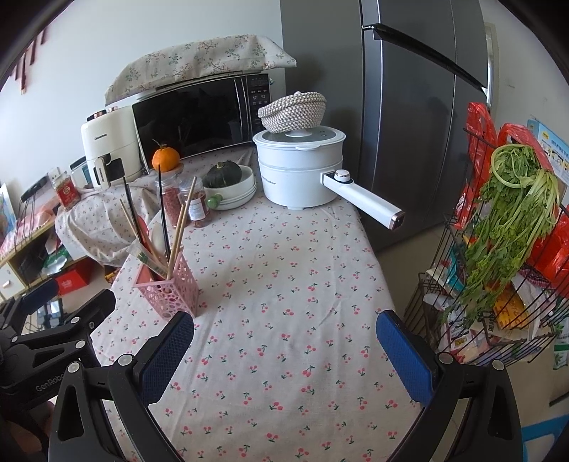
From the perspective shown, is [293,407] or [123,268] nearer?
[293,407]

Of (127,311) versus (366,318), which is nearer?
(366,318)

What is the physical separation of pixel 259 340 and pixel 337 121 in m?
0.67

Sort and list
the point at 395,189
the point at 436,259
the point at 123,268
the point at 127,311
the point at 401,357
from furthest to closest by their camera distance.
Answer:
the point at 436,259 > the point at 395,189 > the point at 123,268 > the point at 127,311 > the point at 401,357

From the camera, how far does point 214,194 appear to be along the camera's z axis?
52.4 cm

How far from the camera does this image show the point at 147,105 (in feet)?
1.48

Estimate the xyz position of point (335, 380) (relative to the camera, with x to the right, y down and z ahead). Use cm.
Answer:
(6.7, 17.5, 25.2)

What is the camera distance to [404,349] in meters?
0.08

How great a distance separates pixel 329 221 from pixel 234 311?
30.8cm

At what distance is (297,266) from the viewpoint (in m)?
0.42

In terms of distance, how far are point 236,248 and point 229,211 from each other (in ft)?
0.51

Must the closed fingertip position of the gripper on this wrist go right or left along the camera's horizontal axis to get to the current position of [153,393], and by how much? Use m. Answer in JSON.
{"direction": "left", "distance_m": 0.053}

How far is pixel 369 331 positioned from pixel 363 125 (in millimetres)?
529

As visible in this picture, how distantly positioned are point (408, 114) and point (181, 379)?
796mm

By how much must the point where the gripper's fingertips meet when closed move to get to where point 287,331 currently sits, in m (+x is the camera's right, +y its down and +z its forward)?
(0.001, 0.088, 0.190)

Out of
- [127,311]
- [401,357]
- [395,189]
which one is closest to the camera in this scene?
[401,357]

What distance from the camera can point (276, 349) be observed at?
29.8 cm

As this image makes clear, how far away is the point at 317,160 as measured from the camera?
0.46 metres

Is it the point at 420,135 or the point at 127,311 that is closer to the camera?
the point at 127,311

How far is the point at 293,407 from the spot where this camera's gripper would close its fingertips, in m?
0.19

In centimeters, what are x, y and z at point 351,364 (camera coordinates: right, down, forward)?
(9.2, 15.9, 26.8)

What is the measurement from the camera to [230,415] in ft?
0.72

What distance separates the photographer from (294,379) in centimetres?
26.0

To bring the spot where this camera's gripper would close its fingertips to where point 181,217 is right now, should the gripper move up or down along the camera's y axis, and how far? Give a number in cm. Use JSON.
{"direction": "up", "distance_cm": 8.5}

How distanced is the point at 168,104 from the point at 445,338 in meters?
0.91

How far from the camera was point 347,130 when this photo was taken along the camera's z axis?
58.8 centimetres

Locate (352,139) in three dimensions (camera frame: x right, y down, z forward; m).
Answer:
(0.203, -0.338, 0.586)
